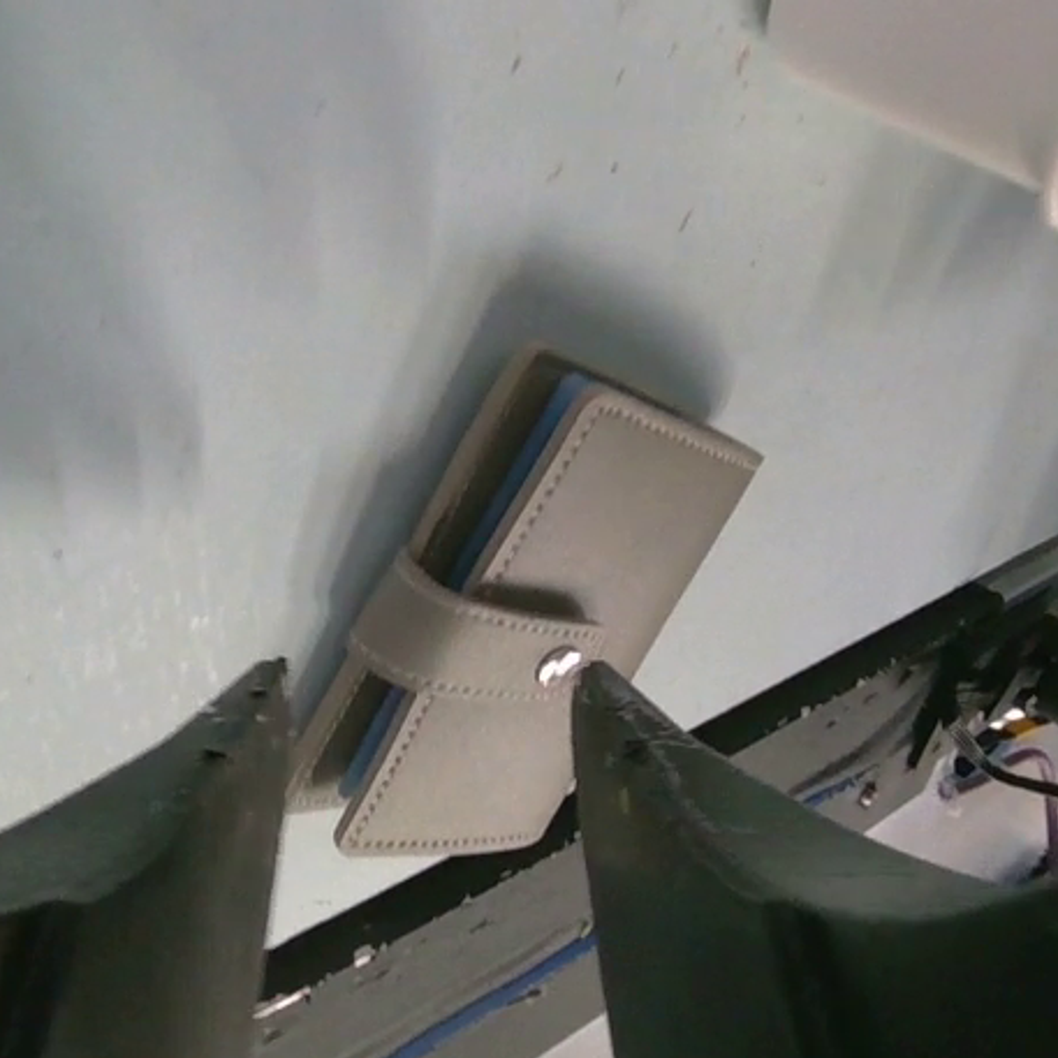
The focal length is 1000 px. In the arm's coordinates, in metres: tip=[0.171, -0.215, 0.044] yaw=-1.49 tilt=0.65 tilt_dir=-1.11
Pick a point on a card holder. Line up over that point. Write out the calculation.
Card holder: at (593, 487)
Spot straight below the gripper: (303, 557)
Error right in the image ≈ 0.050 m
Error up in the image ≈ 0.006 m
Image right, in the arm's axes = (cos(yaw), sin(yaw)) = (cos(-1.49), sin(-1.49)) = (0.081, -0.997)
Image up, in the arm's axes = (-sin(yaw), cos(yaw)) = (0.997, 0.081)
Move = error right · image right + error up · image up = 0.050 · (0.081, -0.997) + 0.006 · (0.997, 0.081) = (0.010, -0.049) m
New position = tip + move = (0.171, -0.215) + (0.010, -0.049) = (0.181, -0.264) m
Distance to move = √(0.010² + (-0.049)²) = 0.050 m
Lined up before moving (within 0.02 m)? 0.050 ≥ 0.02, so no
